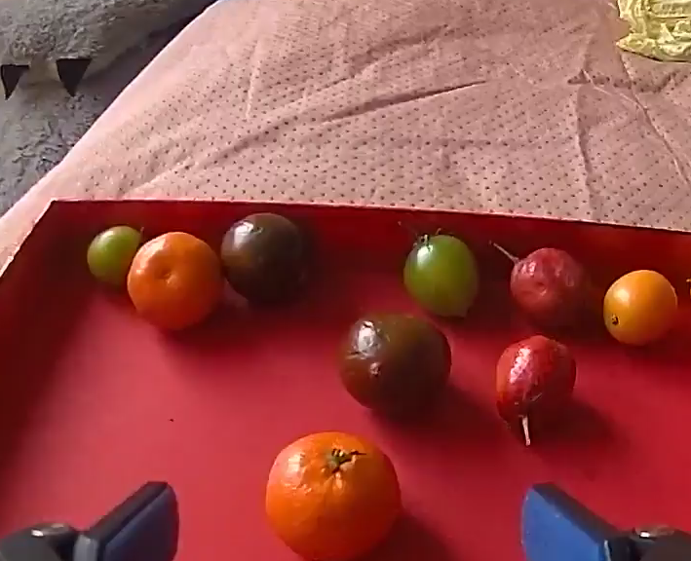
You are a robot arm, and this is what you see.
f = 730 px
Between the point at (233, 447) and the point at (126, 154), which is nearer the lens?
point at (233, 447)
Determine whether the point at (304, 259) is positioned at a distance of less than 7 inches from the camera.
nope
The point at (550, 53) is how far from the camera? Report lengths in inches. Number only.
19.3
Given 33 inches, is the point at (438, 40) nearer the camera than that?
yep
need distance the point at (126, 154) to the point at (550, 53)
Report lengths in inches. Number only.
11.8
Is the point at (120, 371) less than 20 inches out from the lens?
yep
